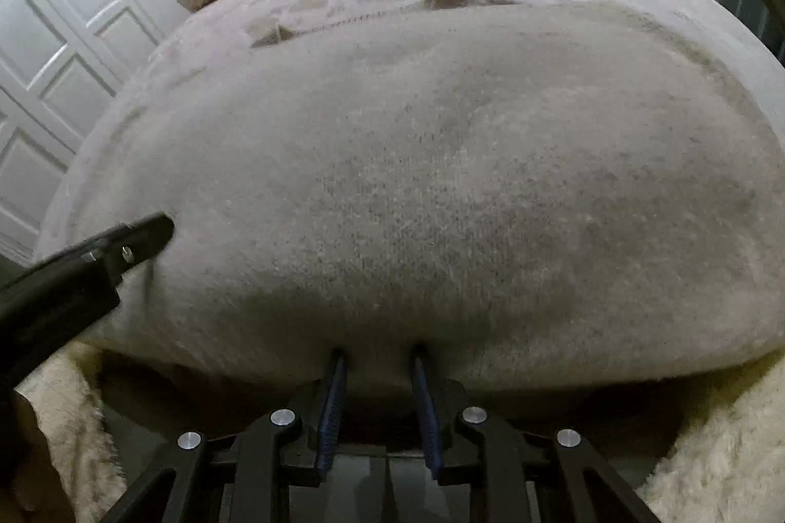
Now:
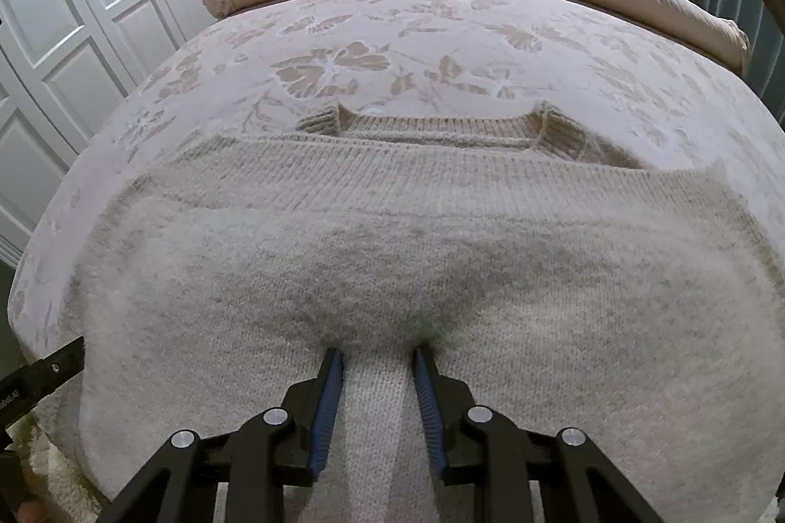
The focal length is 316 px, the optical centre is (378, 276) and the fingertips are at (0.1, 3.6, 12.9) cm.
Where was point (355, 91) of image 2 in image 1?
[301, 23]
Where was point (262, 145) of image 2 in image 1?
[227, 66]
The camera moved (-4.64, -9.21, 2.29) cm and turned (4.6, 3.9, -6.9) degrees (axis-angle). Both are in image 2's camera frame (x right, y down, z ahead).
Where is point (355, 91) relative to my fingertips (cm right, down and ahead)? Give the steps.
Same point in image 1: (301, 23)
Lens distortion: too large to triangulate
Depth ≈ 23.3 cm
Right of the camera ≈ -2.0 cm
Down from the camera ≈ -15.6 cm
Offset = (right, down, depth) - fingertips = (-2.0, -15.6, 23.3) - (0.1, 3.6, 12.9) = (-2.1, -19.2, 10.4) cm
If I closed now, would that point be between the fingertips? no
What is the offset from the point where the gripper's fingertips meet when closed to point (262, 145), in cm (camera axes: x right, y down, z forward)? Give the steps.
Same point in image 1: (227, 66)
Lens distortion: too large to triangulate
Depth ≈ 18.0 cm
Right of the camera ≈ -7.5 cm
Down from the camera ≈ -8.4 cm
Offset = (right, down, depth) - fingertips = (-7.5, -8.4, 18.0) - (0.1, 3.6, 12.9) = (-7.6, -12.0, 5.1) cm
If I closed now, would that point be between the fingertips? no
